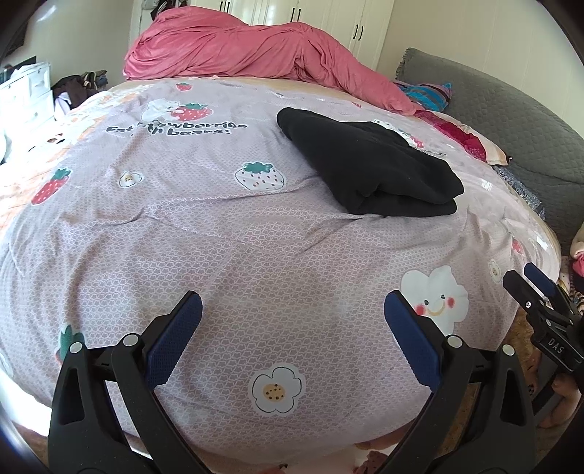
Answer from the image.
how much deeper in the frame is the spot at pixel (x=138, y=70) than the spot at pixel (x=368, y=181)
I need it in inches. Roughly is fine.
23 inches
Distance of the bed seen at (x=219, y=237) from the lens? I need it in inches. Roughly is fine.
6 inches
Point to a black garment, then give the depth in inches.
(x=368, y=167), 8 inches
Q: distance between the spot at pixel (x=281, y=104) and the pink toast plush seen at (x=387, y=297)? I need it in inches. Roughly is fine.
not visible
